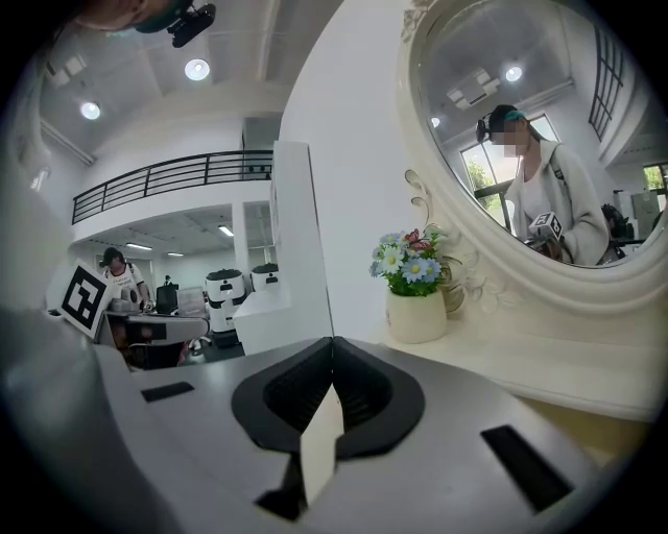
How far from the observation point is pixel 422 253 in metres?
0.220

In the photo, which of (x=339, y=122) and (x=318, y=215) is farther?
(x=318, y=215)

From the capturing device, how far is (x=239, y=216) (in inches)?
104.94

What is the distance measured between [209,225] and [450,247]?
14.973 ft

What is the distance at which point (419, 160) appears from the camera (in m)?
0.257

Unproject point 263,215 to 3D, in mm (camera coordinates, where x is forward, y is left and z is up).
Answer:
(3304, 1622, 1076)

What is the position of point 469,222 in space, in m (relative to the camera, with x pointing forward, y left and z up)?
(0.201, -0.211, 0.064)

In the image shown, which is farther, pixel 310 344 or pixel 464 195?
pixel 464 195

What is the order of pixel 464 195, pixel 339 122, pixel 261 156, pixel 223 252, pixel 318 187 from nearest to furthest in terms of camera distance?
pixel 464 195 < pixel 339 122 < pixel 318 187 < pixel 261 156 < pixel 223 252

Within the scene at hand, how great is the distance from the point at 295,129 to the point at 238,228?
6.790ft

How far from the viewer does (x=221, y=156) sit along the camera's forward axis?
267.6 cm

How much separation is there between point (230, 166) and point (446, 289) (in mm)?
4130

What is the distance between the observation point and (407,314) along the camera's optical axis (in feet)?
0.749

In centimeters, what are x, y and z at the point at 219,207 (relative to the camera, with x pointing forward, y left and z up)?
(260.4, 227.7, 110.2)

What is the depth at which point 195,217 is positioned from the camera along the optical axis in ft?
8.951

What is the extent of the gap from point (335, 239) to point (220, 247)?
409.9cm

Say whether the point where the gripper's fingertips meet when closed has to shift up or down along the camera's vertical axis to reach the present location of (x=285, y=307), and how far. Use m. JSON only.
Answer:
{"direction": "down", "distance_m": 0.217}

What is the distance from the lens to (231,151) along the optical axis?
9.028 ft

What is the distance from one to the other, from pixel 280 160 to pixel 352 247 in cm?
82.9

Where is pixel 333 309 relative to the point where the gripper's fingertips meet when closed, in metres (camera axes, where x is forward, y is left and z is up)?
(0.849, 0.005, -0.236)

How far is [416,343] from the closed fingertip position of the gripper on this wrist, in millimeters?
192

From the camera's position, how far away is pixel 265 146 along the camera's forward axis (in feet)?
10.301

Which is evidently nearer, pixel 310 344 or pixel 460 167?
pixel 310 344

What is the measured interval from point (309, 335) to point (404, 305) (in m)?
0.874

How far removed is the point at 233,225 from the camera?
261.4 centimetres

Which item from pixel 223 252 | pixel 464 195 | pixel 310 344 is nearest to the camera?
pixel 310 344

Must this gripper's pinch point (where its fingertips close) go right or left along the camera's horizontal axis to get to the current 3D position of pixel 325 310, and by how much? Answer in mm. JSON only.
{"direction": "left", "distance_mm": 60}
